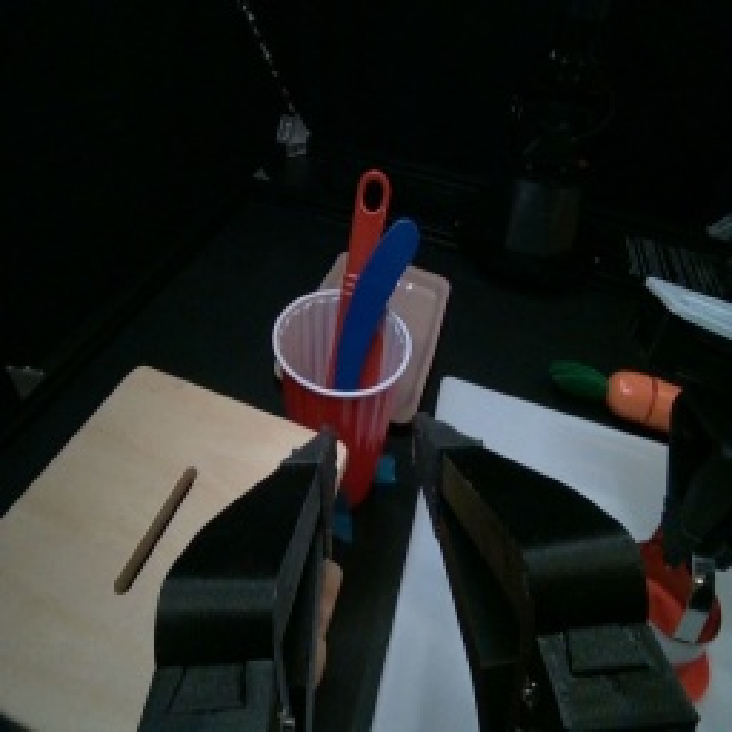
Between the red knife near x=367, y=215 and pixel x=550, y=221, the one more in the foreground is the red knife near x=367, y=215.
Taking depth into account, pixel x=550, y=221 and the red knife near x=367, y=215 are 343 mm apart.
The depth of the blue knife near x=367, y=301 is 337 mm.
distance from the blue knife near x=367, y=301 to pixel x=112, y=601 is roughly 214 mm
Measured in 3D, the distance from pixel x=570, y=47 to pixel x=464, y=664 is 577 mm.
A string stretched from pixel x=693, y=641 to pixel x=533, y=293 would measure 372 mm.
Relative to the camera, pixel x=464, y=664 sits at a depth of 287 mm.
Relative to the camera, pixel x=693, y=641 is deeper than pixel x=112, y=601 by 65 mm.
